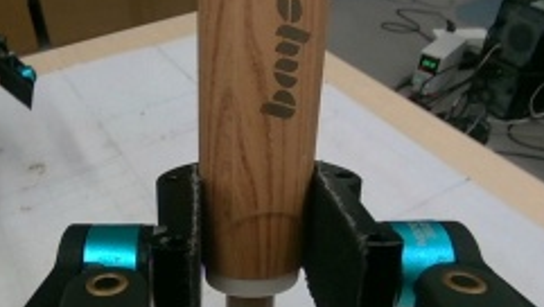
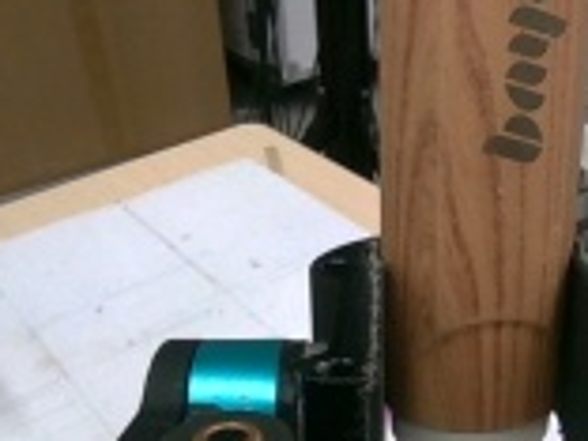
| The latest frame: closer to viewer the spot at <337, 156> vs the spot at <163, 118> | The spot at <337, 156> |
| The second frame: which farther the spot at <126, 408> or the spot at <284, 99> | The spot at <284, 99> |
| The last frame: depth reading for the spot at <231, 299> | 60.6 cm |
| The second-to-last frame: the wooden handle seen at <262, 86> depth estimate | 8.4 cm |
